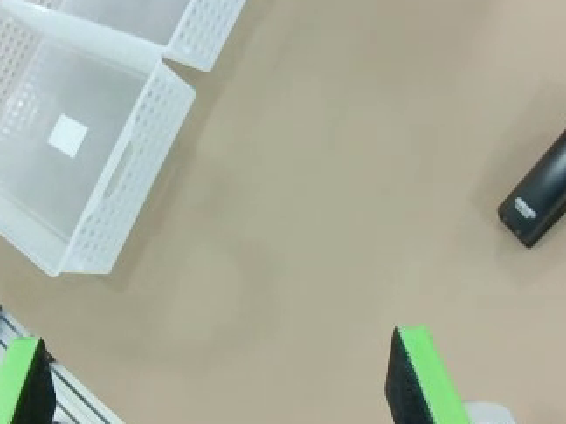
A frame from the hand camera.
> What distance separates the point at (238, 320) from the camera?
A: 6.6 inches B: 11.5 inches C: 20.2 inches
C
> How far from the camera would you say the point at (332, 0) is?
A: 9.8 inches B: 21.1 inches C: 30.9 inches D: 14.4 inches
B
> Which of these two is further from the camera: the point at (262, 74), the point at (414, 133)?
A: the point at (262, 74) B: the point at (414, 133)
A
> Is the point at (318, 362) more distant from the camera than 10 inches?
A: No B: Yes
B
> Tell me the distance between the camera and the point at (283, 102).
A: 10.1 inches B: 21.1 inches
B
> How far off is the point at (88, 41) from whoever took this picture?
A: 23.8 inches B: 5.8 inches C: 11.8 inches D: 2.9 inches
A
